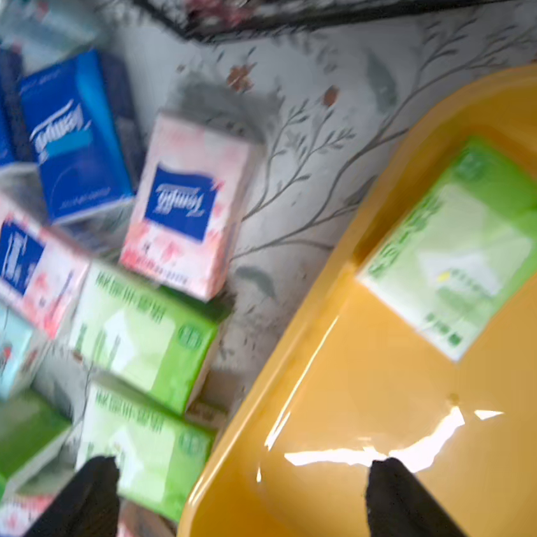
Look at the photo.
Distance (the pink packet at pixel (18,257), the green packet at pixel (489,225)) ... 0.228 m
nearer of the pink packet at pixel (18,257) and the green packet at pixel (489,225) ... The green packet
gripper opening for the green packet at pixel (489,225) ... 0.045 m
